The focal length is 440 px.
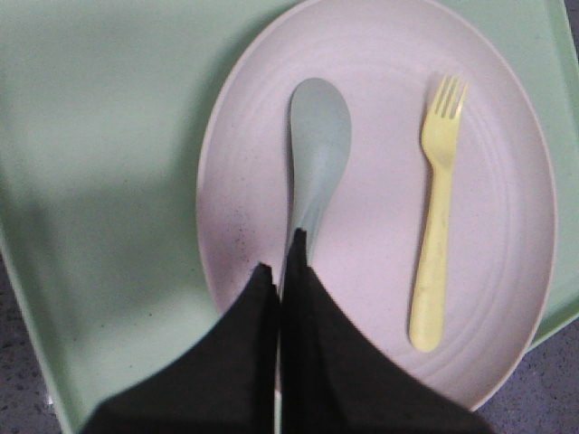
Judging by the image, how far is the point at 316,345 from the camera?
8.2 cm

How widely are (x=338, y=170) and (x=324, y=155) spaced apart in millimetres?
12

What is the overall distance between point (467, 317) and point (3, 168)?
0.824 feet

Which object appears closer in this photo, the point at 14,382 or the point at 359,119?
the point at 14,382

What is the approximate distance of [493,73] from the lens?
0.875 ft

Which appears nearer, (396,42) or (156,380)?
(156,380)

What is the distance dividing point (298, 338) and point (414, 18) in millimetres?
209

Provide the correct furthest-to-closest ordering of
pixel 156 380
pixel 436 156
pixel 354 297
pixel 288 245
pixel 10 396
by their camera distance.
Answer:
pixel 436 156
pixel 354 297
pixel 288 245
pixel 10 396
pixel 156 380

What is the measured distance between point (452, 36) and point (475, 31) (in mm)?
13

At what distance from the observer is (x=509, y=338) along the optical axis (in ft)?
0.844

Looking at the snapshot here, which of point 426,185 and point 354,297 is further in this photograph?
point 426,185

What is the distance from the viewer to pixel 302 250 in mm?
123

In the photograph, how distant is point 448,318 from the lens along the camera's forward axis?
0.871 feet

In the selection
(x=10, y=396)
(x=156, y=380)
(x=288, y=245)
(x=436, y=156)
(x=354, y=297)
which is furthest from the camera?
(x=436, y=156)

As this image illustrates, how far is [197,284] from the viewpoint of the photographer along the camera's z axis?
202mm

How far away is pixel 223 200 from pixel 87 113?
0.067 meters

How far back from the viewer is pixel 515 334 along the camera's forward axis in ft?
0.847

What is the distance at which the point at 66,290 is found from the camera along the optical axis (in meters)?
0.179

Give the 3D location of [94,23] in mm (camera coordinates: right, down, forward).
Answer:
(-83, -73, 189)

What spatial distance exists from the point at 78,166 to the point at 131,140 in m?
0.024

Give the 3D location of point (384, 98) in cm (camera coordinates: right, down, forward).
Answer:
(5.3, -5.6, 25.4)

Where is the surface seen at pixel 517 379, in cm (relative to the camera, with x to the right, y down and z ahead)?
(15.0, 12.1, 29.5)

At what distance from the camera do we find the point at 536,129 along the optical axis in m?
0.275
